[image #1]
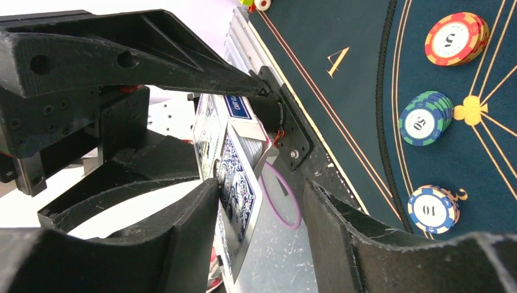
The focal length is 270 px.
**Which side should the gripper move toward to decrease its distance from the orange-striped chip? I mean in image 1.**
right

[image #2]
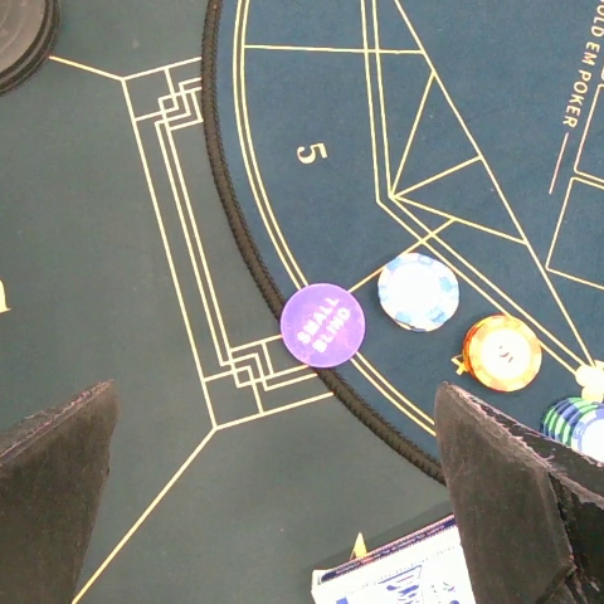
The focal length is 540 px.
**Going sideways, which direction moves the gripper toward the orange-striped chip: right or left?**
right

